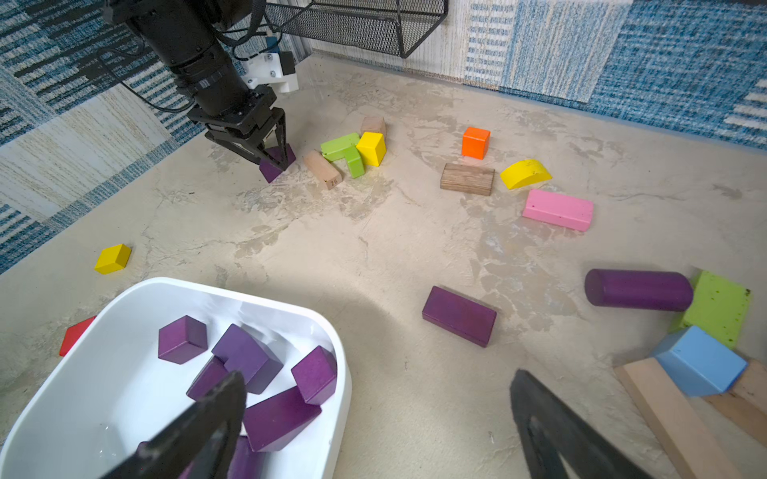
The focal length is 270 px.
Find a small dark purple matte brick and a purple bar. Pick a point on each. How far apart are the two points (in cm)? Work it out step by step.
Small dark purple matte brick: pixel (459, 315), depth: about 24.1 cm
Purple bar: pixel (315, 375), depth: about 21.7 cm
Offset in the image plane: about 12.9 cm
Depth offset = 24.1 - 21.7 = 2.4 cm
Total distance = sqrt(offset in the image plane^2 + depth offset^2) = sqrt(12.9^2 + 2.4^2) = 13.1 cm
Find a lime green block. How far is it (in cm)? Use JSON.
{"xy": [334, 147], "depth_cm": 40.3}
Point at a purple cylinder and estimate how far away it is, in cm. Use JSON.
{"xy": [619, 288], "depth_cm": 21.7}
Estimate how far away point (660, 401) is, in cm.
18.5
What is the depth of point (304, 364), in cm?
22.3
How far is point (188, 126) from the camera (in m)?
0.58
